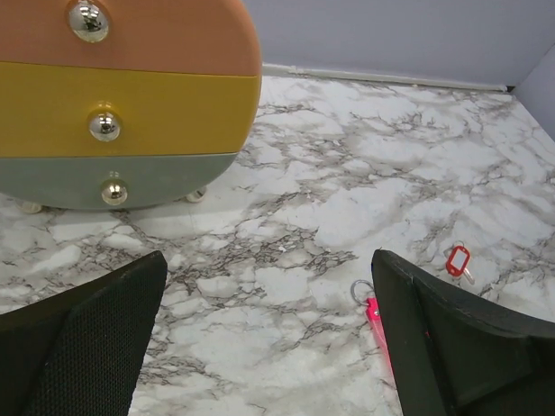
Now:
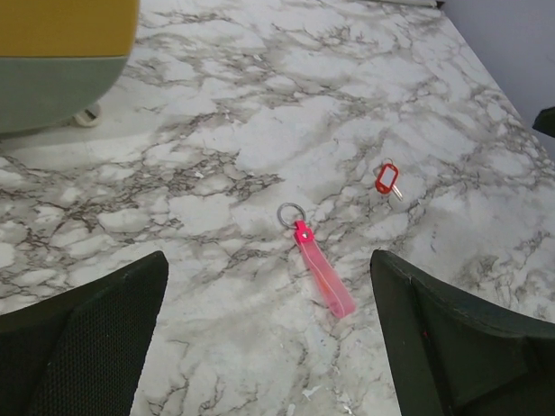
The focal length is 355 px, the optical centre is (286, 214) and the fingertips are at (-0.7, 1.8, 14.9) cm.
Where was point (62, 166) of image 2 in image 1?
[172, 235]
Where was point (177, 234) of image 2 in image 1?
[261, 302]
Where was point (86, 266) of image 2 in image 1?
[184, 326]
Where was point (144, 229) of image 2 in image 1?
[233, 295]
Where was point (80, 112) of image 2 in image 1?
[193, 192]
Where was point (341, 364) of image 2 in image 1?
out of view
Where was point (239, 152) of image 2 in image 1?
[318, 229]
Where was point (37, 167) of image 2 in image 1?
[153, 235]
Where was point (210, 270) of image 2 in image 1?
[288, 339]
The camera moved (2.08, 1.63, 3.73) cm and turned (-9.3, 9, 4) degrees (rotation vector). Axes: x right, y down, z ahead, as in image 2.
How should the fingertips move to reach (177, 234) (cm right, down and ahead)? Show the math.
In image 1: (261, 302)
Lens distortion: small
Without the rotation = (261, 302) rotated by (9.3, -9, -4) degrees = (209, 247)
Parallax in x = 209 - 177 = 32 px
Pixels from centre = 209 - 286 = -77 px
Depth = (focal length * move right - pixels from centre * move ahead) / parallax = (355 * 2.08 - (-77) * 3.73) / 32 = (738.4 - (-287.21)) / 32 = 1025.61 / 32 = 32.1 cm
Right of the camera = (x - centre x) * depth / focal length = (177 - 286) * 32.1 / 355 = -9.9 cm
Down from the camera = (y - centre y) * depth / focal length = (234 - 214) * 32.1 / 355 = 1.8 cm
From the fingertips = (right, down, depth) - fingertips = (-9.9, 1.8, 32.1) - (-0.7, 1.8, 14.9) = (-9.2, 0.0, 17.2) cm
Between the fingers? no
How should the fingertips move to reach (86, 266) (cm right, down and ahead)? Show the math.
In image 1: (184, 326)
Lens distortion: small
Without the rotation = (184, 326) rotated by (9.3, -9, -4) degrees = (132, 278)
Parallax in x = 132 - 86 = 46 px
Pixels from centre = 132 - 286 = -154 px
Depth = (focal length * move right - pixels from centre * move ahead) / parallax = (355 * 2.08 - (-154) * 3.73) / 46 = (738.4 - (-574.42)) / 46 = 1312.82 / 46 = 28.5 cm
Right of the camera ~ -16.2 cm
Down from the camera ~ 4.3 cm
From the fingertips = (right, down, depth) - fingertips = (-16.2, 4.3, 28.5) - (-0.7, 1.8, 14.9) = (-15.5, 2.5, 13.6) cm
Between the fingers? no
